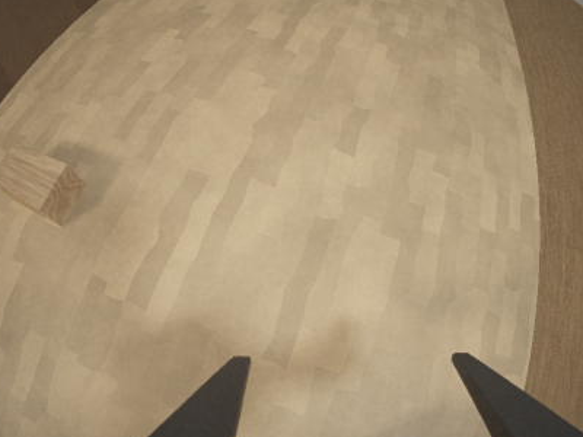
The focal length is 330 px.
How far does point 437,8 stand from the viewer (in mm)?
350

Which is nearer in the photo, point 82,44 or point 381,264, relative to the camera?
point 381,264

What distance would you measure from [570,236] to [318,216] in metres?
1.371

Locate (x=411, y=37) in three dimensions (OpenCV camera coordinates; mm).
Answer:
(129, -199, 310)

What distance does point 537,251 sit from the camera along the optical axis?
0.222 metres

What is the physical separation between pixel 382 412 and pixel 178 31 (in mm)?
366

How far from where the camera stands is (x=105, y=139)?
9.05 inches

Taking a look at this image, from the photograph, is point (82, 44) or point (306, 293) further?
point (82, 44)

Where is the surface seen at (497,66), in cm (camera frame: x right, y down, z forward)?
(24.2, -18.3, 31.3)

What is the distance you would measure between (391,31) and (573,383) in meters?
1.297

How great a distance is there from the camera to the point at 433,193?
23.3 centimetres

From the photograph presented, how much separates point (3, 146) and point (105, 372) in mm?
228

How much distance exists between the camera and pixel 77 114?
0.782ft

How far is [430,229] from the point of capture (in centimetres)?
22.1

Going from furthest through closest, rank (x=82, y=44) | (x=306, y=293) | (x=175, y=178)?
(x=82, y=44)
(x=175, y=178)
(x=306, y=293)

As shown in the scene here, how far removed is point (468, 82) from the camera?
29.1 centimetres

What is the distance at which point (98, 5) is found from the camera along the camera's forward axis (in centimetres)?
30.7
